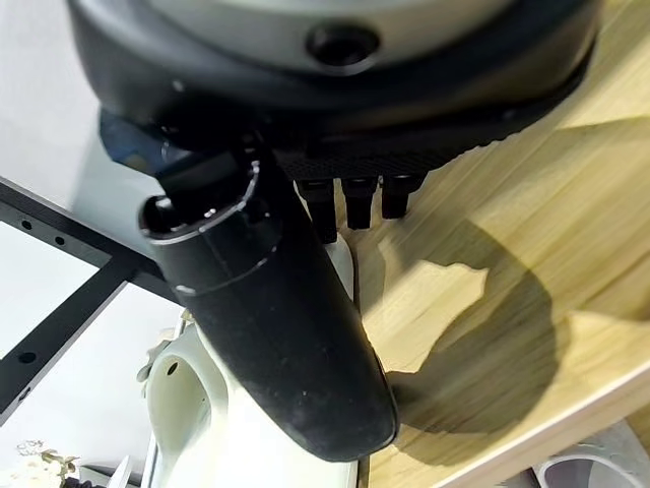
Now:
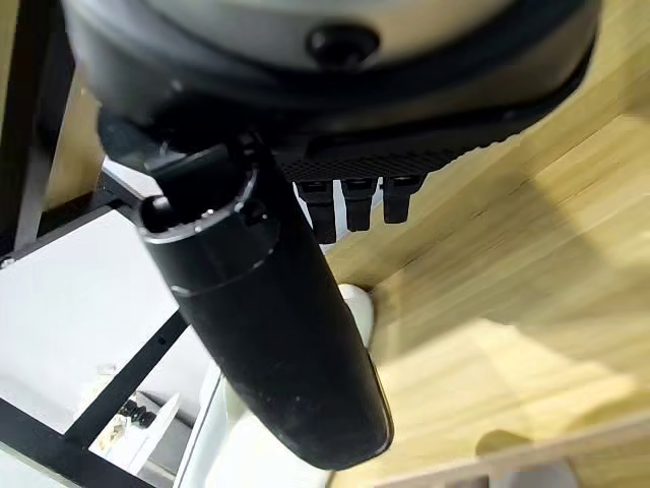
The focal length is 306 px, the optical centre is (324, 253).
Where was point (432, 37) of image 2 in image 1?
on the gripper
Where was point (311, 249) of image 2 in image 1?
on the gripper
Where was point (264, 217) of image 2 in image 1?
on the gripper
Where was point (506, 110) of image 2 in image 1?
on the gripper
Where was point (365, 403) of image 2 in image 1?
on the gripper
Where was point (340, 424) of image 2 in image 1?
on the gripper
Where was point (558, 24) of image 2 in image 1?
on the gripper
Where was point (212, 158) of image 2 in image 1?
on the gripper
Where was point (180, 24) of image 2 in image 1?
on the gripper
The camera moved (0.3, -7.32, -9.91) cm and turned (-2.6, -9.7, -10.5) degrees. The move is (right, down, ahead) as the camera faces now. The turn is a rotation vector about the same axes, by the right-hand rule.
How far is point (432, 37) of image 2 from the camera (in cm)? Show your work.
In image 1: it moves with the camera, so can't triangulate
Depth ≈ 4.4 cm
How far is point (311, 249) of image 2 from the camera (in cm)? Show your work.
In image 1: it moves with the camera, so can't triangulate
Depth ≈ 6.2 cm
